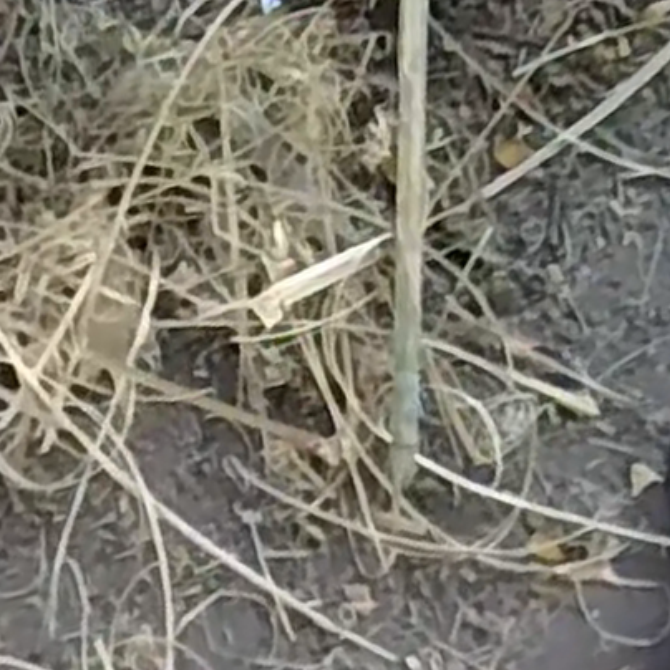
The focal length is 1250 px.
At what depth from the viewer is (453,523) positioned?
2.480 feet

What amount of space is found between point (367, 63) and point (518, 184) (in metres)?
0.13

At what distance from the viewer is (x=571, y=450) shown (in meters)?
0.78

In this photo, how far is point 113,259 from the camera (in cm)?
74.7

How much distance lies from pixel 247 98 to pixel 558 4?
26.0cm

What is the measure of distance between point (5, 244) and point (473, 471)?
12.18 inches

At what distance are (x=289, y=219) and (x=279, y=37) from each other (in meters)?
0.12

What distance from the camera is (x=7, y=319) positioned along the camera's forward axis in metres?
0.72

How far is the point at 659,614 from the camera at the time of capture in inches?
28.83

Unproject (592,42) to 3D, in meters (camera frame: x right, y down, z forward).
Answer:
(0.182, -0.207, 0.876)

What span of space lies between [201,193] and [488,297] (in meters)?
0.20

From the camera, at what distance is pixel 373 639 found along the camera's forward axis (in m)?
0.74

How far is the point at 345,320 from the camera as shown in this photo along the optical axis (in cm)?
76.9

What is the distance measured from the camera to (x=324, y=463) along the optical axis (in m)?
0.76

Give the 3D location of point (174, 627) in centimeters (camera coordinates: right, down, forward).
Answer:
(-9.3, 17.0, 73.7)

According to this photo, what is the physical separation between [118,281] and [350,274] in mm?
139

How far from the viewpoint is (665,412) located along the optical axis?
785 millimetres

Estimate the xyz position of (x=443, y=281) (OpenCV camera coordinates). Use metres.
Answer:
(0.069, -0.034, 0.791)
